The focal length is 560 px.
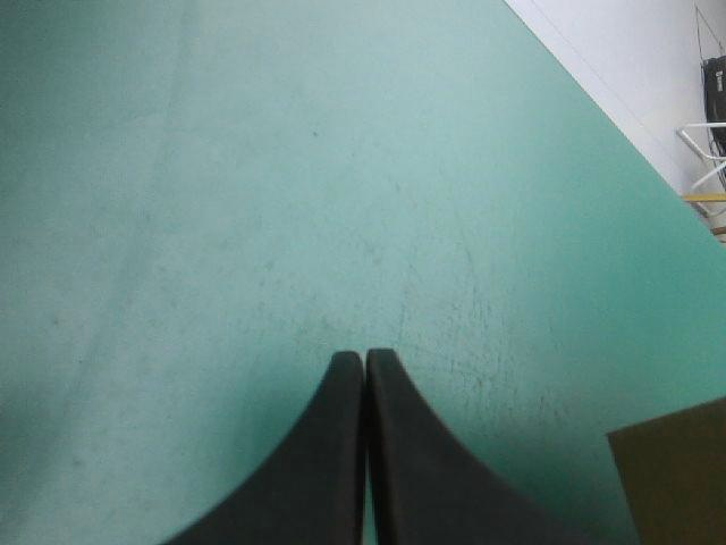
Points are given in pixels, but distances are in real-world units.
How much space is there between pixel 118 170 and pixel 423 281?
191mm

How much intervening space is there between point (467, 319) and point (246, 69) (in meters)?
0.209

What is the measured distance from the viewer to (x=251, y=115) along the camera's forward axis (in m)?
0.295

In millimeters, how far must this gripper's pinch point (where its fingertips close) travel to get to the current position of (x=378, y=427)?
31

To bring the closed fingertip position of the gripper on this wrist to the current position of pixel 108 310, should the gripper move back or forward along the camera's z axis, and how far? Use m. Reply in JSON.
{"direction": "forward", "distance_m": 0.103}

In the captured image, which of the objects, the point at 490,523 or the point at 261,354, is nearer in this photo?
the point at 490,523

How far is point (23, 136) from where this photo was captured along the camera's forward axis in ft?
0.713

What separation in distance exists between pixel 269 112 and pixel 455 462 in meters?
0.257

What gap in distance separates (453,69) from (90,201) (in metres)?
0.302

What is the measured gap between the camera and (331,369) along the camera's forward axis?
10.6cm

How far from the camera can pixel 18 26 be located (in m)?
0.226

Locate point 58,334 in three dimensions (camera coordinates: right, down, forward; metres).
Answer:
(-0.110, 0.033, 0.209)

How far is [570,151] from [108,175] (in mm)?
435

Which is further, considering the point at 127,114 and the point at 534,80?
the point at 534,80

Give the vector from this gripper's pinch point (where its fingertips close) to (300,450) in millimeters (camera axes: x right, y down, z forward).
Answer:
(-10, -2, -40)

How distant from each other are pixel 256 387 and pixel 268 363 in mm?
13

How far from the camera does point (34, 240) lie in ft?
0.692

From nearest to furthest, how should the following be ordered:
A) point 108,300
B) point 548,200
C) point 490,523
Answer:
point 490,523 < point 108,300 < point 548,200

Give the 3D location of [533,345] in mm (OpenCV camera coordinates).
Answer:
(129, 75, 416)

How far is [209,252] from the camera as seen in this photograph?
259 mm

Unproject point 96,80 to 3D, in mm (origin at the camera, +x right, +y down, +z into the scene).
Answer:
(-112, -71, 243)

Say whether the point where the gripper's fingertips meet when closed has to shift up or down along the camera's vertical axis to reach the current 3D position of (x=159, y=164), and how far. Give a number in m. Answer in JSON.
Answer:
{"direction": "up", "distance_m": 0.068}

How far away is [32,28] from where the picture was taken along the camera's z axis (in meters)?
0.230

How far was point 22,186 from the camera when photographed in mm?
213

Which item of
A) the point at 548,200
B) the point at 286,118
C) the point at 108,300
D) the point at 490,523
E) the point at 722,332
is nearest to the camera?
the point at 490,523

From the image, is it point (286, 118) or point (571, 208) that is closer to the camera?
point (286, 118)

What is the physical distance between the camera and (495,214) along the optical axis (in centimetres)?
42.8
